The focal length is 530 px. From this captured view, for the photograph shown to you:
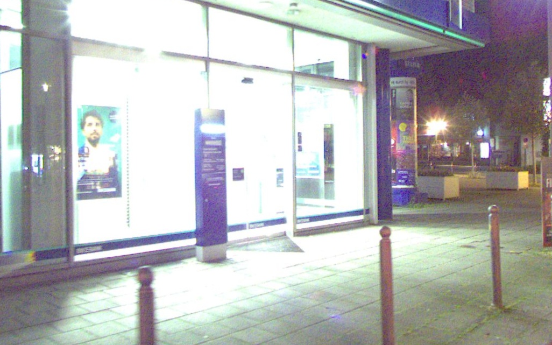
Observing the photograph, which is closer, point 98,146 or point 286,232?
point 98,146

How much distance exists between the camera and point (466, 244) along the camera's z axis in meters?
8.64

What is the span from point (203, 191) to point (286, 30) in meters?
3.87

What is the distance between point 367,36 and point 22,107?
676cm

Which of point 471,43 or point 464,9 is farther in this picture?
point 471,43

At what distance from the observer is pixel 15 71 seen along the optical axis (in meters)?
6.34

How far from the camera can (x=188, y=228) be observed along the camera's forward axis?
23.9ft

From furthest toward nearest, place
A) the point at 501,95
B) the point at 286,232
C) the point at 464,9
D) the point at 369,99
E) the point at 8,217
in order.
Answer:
the point at 501,95 > the point at 369,99 > the point at 464,9 > the point at 286,232 > the point at 8,217

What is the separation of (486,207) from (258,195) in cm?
589

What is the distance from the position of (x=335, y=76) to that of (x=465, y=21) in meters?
2.48

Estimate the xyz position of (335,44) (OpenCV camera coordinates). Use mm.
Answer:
(1177, -2499, 11063)

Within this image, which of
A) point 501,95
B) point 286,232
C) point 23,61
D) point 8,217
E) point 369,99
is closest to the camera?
point 23,61

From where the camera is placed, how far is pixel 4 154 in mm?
6608

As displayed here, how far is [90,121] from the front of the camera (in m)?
6.46

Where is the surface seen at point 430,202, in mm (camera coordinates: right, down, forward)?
(4132, 752, 15567)

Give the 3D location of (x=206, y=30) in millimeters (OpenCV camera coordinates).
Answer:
(-990, -1938, 7452)

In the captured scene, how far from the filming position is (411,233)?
9628 millimetres

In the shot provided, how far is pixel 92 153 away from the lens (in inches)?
257

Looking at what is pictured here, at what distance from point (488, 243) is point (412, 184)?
651 cm

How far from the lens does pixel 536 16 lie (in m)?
50.0

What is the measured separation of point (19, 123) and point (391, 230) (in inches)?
261

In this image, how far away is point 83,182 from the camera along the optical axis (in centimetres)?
645

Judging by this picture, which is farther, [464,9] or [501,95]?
[501,95]
